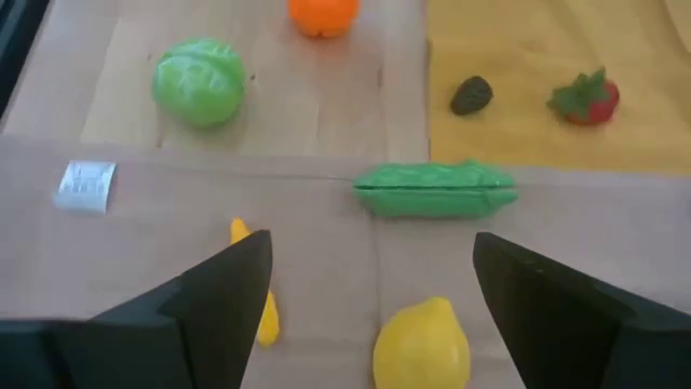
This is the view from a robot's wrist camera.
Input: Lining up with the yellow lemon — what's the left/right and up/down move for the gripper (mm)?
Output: 24 mm to the right, 62 mm down
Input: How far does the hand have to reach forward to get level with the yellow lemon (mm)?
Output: approximately 26 mm
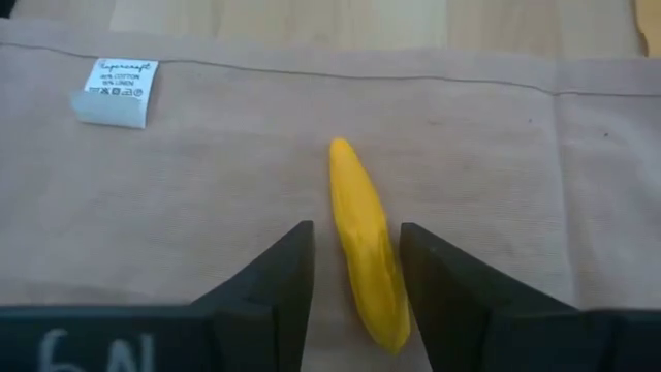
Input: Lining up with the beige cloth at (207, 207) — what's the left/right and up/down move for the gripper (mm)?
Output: 52 mm to the left, 8 mm up
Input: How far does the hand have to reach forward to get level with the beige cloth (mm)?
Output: approximately 8 mm
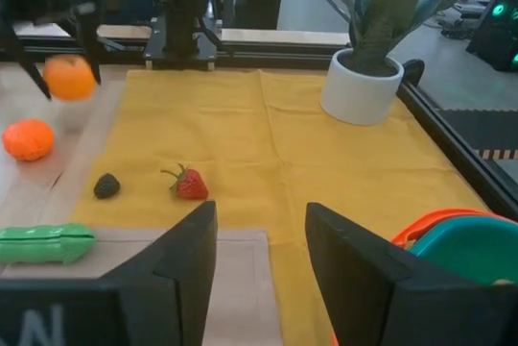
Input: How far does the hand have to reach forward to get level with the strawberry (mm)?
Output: approximately 200 mm
